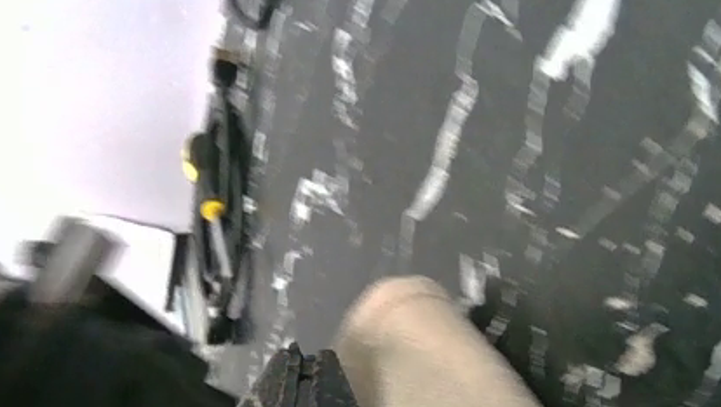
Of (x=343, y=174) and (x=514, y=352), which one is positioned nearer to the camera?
(x=514, y=352)

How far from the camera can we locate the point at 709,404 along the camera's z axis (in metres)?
0.123

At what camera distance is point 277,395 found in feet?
0.365

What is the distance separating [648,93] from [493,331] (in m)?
0.070

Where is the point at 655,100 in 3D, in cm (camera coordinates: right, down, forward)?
(5.4, -1.9, 14.1)

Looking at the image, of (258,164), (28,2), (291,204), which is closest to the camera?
(291,204)

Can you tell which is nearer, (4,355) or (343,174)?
(4,355)

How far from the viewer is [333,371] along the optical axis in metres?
0.127

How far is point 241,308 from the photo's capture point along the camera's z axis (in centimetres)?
44.7

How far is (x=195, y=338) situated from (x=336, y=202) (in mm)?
338

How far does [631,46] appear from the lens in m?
0.148

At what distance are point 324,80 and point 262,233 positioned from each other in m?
0.115

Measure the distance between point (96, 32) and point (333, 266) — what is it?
32.3 centimetres

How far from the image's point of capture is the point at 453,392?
16.2 centimetres

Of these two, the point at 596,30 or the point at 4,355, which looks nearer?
the point at 4,355

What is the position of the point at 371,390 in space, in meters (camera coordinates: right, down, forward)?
(0.003, 0.045, 0.177)

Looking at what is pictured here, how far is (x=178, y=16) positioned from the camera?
1.768 ft

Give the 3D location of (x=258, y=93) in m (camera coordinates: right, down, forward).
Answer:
(-0.057, -0.060, 0.424)

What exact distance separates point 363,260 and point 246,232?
0.601 feet

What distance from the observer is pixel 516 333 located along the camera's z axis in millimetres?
177

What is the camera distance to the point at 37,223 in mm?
600

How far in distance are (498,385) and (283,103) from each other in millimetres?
241

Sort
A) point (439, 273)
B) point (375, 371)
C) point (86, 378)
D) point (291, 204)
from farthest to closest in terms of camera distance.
point (291, 204) > point (439, 273) > point (375, 371) > point (86, 378)
